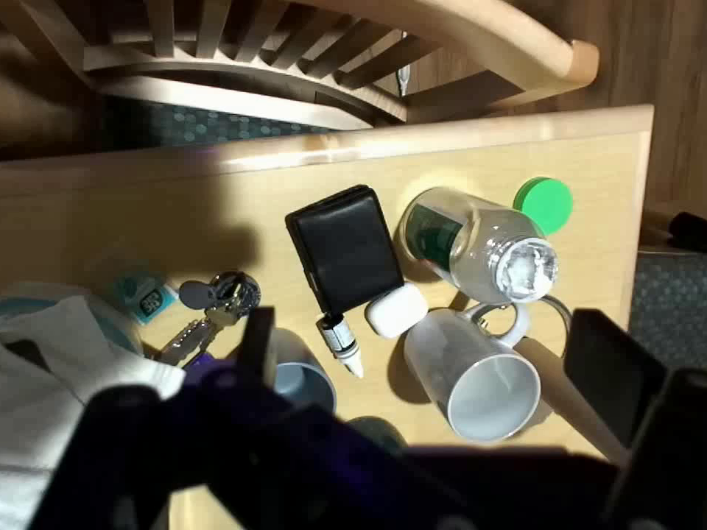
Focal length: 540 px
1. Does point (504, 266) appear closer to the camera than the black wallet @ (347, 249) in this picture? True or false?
true
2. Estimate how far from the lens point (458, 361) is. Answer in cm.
approx. 48.9 cm
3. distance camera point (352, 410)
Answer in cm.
approx. 58.9 cm
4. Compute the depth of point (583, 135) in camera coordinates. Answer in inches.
approx. 22.5 in
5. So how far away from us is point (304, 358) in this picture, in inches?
approx. 19.1 in
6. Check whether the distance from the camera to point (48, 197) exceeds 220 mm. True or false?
true
